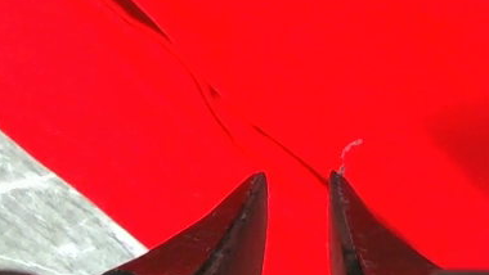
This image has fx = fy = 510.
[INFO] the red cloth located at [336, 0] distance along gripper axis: 7 cm.
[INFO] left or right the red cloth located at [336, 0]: Right.
